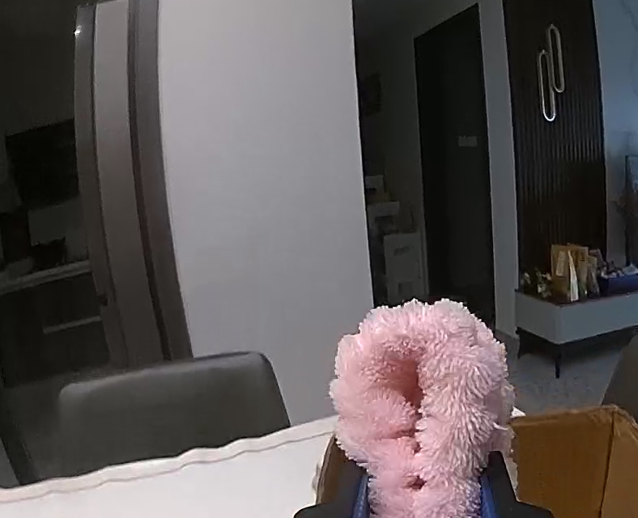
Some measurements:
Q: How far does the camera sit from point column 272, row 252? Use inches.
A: 58.1
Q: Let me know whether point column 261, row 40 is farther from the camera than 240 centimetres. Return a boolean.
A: false
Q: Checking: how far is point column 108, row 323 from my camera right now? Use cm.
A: 163.5
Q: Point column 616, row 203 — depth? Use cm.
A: 260.9
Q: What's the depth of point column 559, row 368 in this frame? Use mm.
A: 2292
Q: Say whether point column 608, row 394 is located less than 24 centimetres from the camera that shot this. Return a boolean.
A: false
